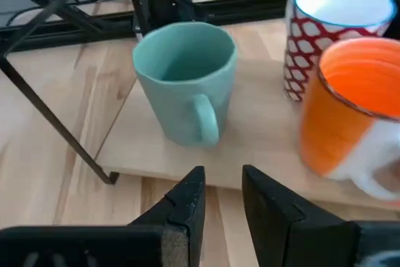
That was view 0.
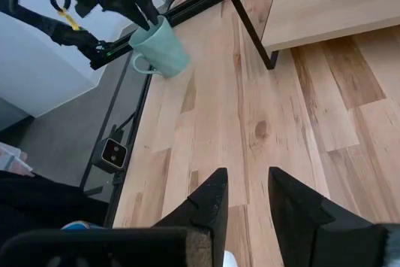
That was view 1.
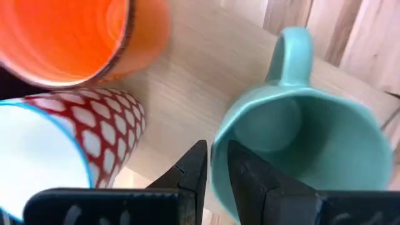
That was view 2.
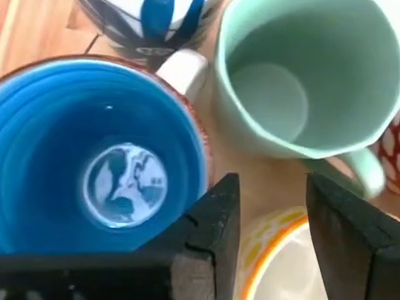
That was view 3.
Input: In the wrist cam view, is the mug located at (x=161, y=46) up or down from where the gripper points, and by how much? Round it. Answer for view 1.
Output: 0.05 m up
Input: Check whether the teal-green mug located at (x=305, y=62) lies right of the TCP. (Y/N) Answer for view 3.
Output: Y
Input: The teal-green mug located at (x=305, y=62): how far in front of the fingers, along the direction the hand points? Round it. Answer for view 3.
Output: around 0.12 m
